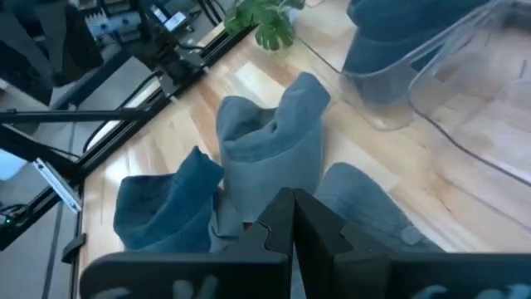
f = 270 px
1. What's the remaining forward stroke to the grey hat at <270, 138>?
I'd say 8.5 in.
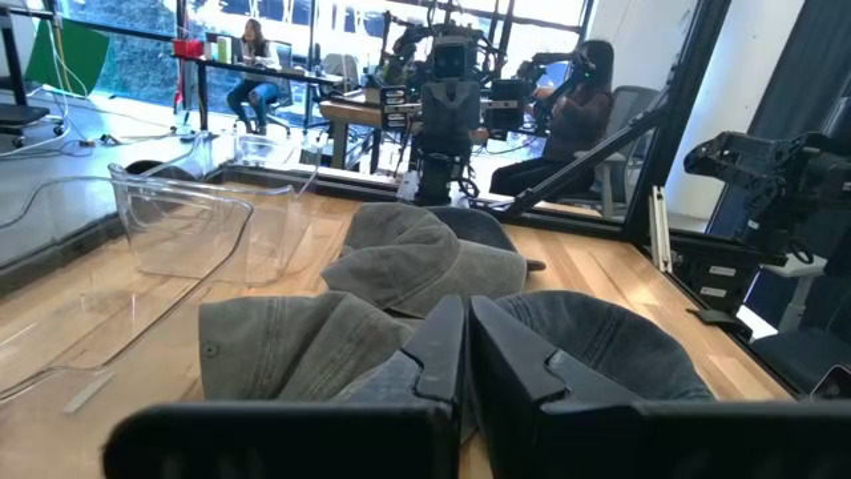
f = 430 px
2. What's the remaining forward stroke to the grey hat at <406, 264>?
I'd say 11.9 in.
